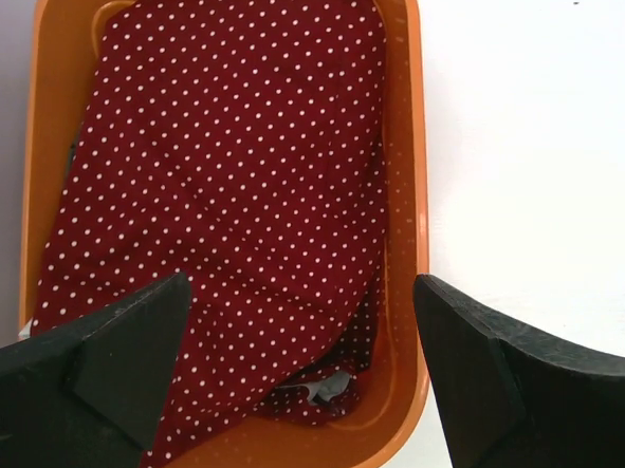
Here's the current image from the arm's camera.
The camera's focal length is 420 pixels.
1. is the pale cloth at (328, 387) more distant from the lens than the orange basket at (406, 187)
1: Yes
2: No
1
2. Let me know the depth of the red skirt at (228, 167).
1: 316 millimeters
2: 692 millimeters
1
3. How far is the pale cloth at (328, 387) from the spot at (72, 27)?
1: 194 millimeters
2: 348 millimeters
2
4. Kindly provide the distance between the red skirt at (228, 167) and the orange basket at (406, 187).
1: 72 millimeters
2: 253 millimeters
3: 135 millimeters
3
